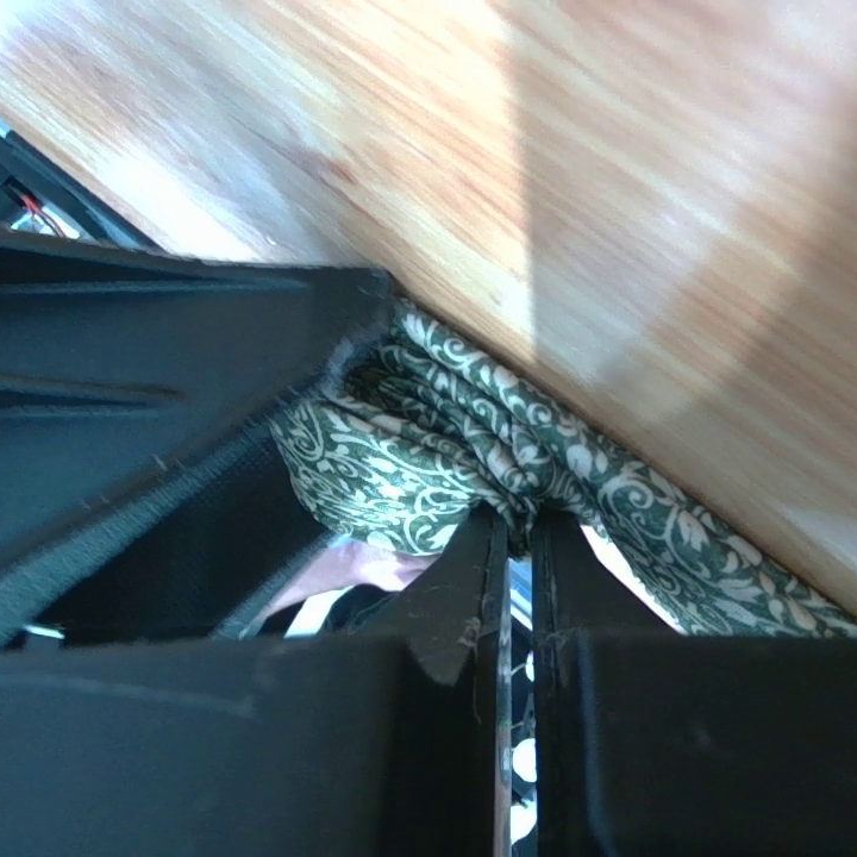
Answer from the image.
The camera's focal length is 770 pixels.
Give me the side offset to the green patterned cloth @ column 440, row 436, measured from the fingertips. Best guess: 1.5 cm left.
